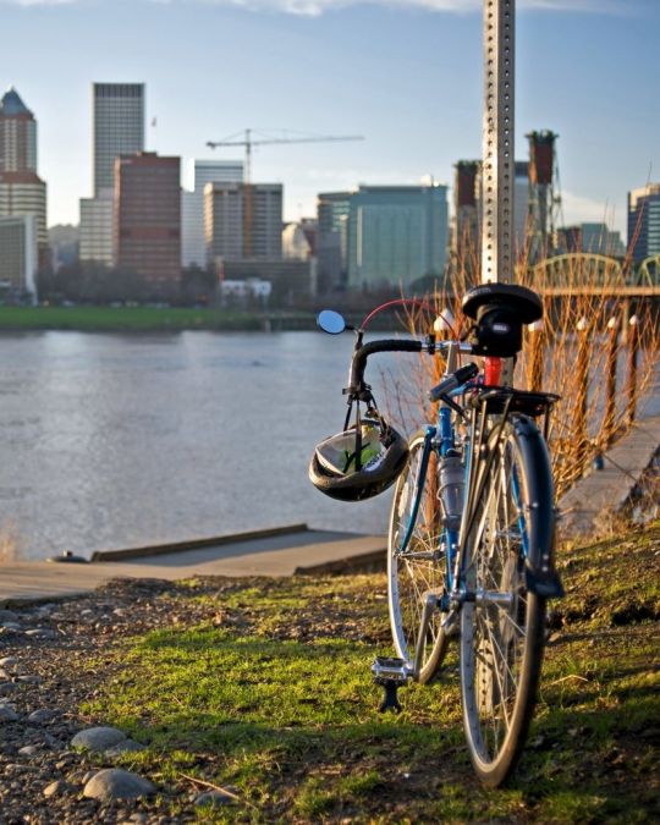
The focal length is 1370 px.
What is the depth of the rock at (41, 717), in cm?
413.1
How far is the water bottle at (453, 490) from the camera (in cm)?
356.8
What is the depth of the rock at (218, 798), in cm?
325.6
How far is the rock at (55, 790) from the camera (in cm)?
345.9
